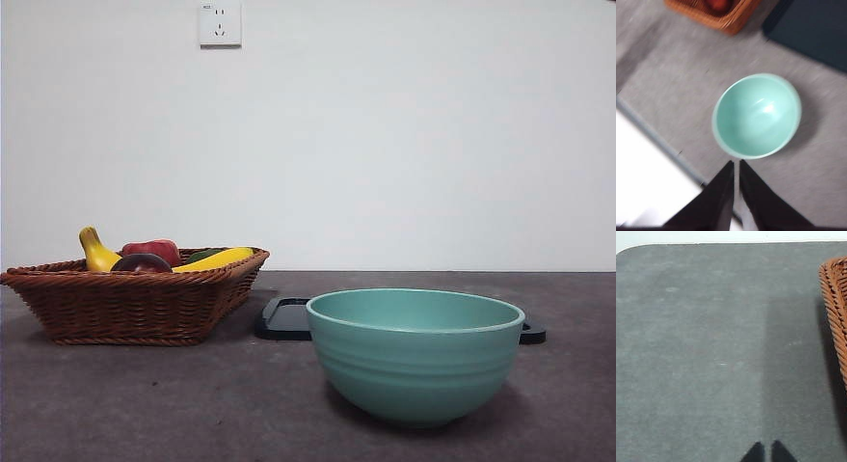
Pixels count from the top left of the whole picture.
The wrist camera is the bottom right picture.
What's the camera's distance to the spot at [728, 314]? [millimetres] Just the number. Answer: 463
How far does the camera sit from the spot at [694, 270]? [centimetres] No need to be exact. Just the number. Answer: 61
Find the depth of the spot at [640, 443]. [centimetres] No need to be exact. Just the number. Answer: 29
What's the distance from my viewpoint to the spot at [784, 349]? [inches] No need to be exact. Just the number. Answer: 15
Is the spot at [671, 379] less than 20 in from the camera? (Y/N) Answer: Y
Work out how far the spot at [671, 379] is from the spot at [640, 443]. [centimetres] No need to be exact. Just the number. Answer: 8
